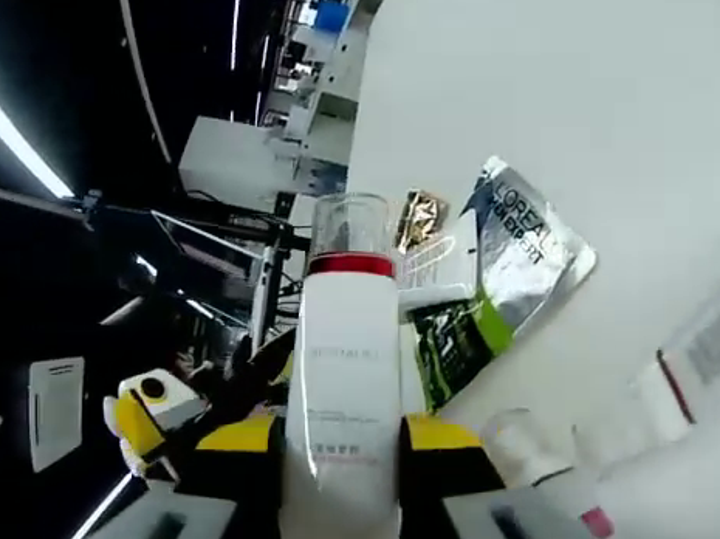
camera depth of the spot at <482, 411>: 0.169m
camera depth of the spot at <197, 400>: 0.244m
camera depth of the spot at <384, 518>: 0.083m
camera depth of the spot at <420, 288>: 0.238m
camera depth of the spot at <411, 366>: 0.267m
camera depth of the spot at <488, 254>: 0.191m
